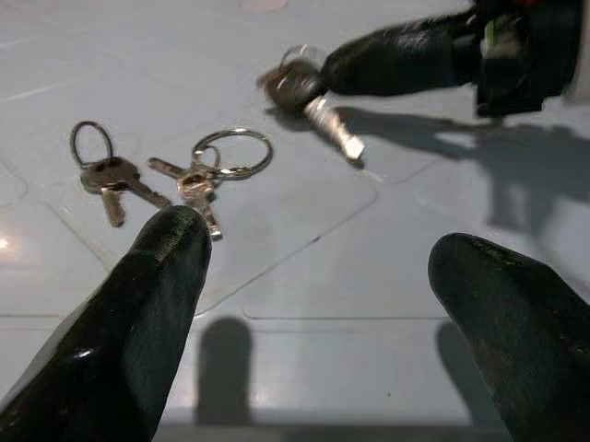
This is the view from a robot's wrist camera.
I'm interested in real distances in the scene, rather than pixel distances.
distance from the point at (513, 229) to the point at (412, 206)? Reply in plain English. Approximately 4.2 cm.
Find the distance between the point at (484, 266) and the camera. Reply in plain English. The point at (484, 266) sits about 8.2 cm away.
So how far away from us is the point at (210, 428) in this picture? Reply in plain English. It's 11.3 cm away.
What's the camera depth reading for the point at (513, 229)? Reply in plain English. 15.5 cm.
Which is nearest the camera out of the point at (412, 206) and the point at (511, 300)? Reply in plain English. Pretty sure it's the point at (511, 300).
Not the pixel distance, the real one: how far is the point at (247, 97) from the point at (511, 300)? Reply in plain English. 21.0 cm
